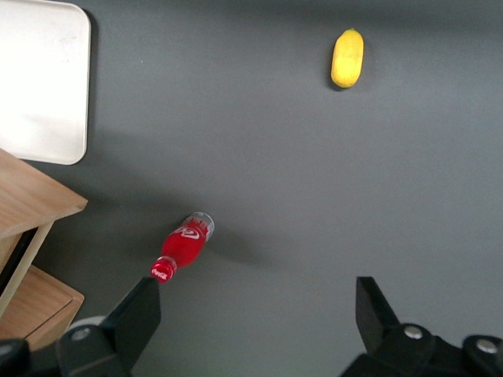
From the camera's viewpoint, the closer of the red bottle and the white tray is the red bottle.
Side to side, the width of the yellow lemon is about 0.050 meters.
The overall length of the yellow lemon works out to 0.090 meters.
